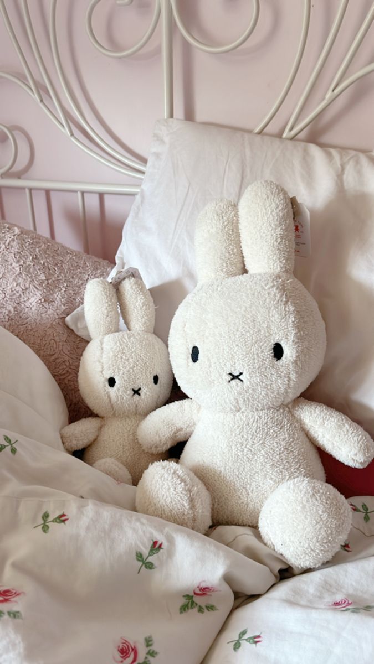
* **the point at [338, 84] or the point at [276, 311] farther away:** point at [338, 84]
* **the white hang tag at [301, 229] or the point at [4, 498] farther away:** white hang tag at [301, 229]
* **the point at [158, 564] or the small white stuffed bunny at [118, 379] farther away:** small white stuffed bunny at [118, 379]
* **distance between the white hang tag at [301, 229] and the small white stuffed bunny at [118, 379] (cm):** 21.6
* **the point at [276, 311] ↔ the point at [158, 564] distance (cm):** 22.2
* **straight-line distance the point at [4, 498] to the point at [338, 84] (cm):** 55.0
